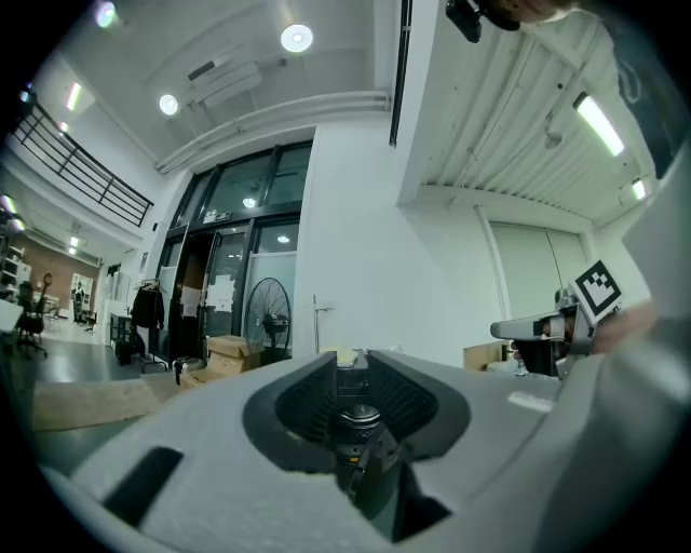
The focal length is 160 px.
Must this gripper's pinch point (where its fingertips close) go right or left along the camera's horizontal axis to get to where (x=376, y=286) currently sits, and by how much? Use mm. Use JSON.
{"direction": "right", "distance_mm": 259}

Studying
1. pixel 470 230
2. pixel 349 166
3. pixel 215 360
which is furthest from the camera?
pixel 349 166

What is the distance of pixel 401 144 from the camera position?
132.1cm

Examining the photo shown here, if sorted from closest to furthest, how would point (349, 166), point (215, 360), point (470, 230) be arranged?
point (215, 360) → point (470, 230) → point (349, 166)

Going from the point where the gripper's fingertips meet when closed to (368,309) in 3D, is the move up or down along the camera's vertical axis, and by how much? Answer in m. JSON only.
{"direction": "down", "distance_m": 0.294}

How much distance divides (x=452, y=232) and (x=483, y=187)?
902mm

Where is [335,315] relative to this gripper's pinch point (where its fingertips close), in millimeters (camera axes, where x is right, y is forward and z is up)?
(-146, 1447, -359)

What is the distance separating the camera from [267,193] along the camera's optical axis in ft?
8.232

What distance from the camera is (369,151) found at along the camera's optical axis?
213.1 centimetres

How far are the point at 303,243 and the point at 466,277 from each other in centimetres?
185.1

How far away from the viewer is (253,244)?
2225 mm

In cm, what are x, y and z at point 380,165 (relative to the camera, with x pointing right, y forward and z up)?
(43.8, 203.4, 152.1)

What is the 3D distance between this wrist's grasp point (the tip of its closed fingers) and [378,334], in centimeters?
149.9

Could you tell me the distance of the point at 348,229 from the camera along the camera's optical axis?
1.790 metres

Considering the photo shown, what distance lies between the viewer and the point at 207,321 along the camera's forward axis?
1923 mm

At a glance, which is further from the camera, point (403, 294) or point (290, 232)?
point (290, 232)

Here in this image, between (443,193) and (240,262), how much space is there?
9.384ft

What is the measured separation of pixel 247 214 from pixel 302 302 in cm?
178.5

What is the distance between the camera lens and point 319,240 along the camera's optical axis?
69.95 inches

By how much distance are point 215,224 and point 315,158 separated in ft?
6.496

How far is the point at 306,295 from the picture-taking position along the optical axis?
1608 millimetres

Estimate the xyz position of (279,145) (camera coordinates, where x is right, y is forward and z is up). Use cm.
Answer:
(-148.7, 276.9, 272.2)

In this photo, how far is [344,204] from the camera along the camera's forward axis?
188.2 centimetres

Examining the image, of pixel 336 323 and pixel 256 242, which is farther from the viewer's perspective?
pixel 256 242

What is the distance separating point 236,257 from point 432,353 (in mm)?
2801

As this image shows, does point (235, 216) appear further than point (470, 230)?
Yes

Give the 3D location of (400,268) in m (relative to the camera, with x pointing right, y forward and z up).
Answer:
(0.522, 1.642, 0.055)
